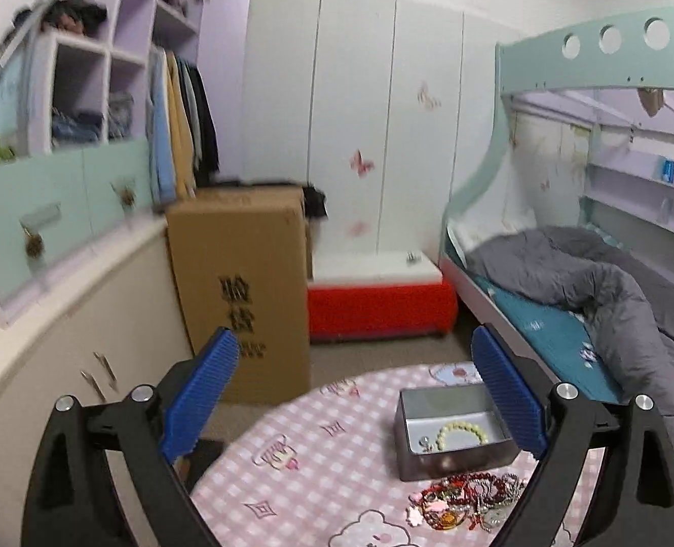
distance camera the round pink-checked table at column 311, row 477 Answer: 0.295 metres, roughly.
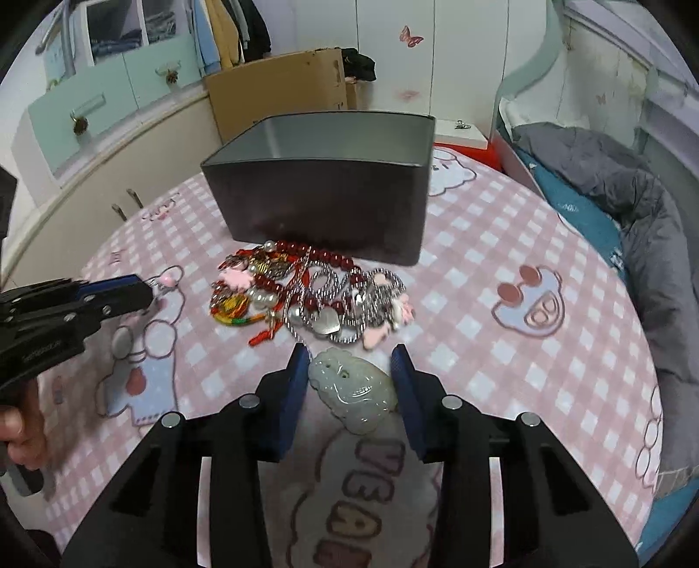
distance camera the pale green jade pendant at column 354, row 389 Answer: 0.113 metres, roughly.
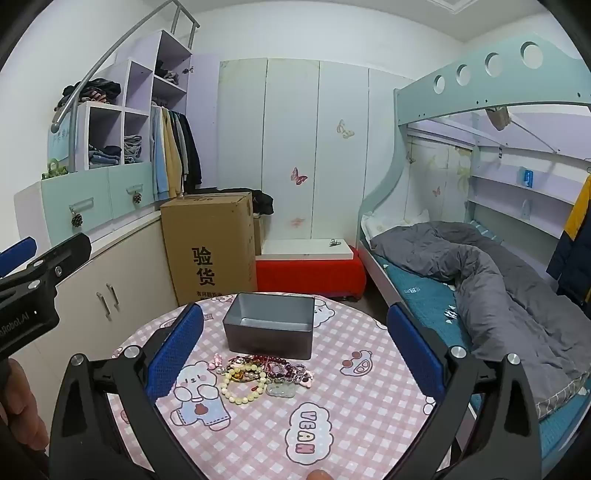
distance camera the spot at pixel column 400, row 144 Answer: 1.534 metres, roughly.
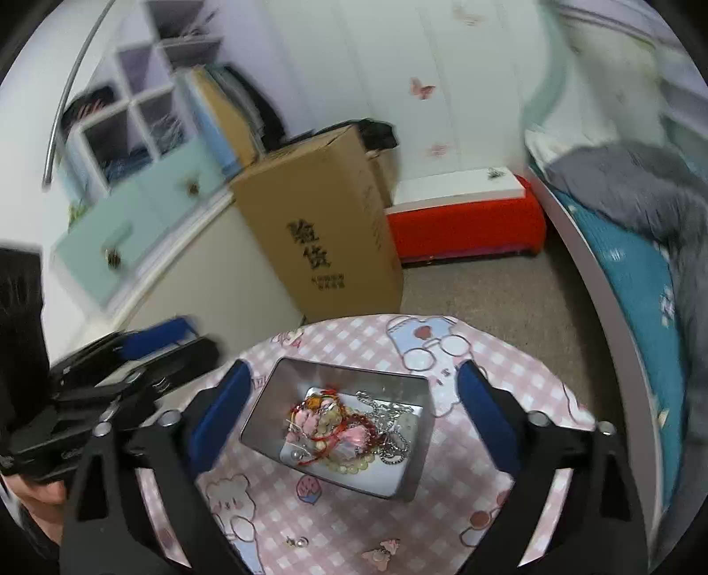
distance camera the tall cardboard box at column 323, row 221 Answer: 0.909 metres, roughly.
